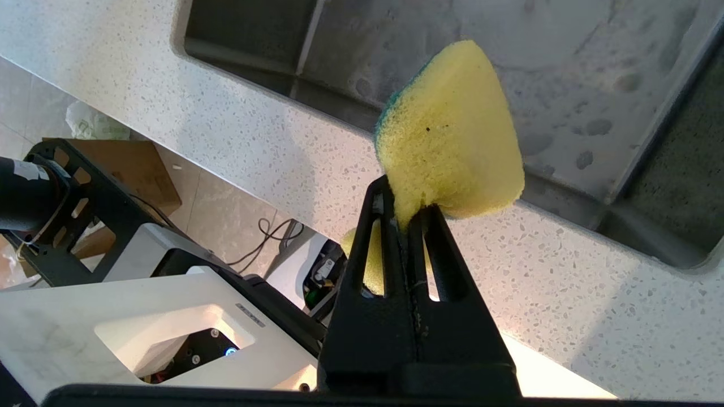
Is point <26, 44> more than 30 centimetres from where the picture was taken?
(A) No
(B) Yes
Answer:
(B)
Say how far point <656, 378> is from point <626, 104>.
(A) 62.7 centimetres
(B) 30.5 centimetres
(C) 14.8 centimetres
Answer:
(B)
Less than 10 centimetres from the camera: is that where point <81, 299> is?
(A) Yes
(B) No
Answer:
(B)
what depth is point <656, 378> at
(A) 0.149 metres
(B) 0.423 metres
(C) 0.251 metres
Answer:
(C)
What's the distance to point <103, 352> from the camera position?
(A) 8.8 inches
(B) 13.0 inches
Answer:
(A)
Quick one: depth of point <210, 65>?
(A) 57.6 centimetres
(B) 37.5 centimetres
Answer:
(B)
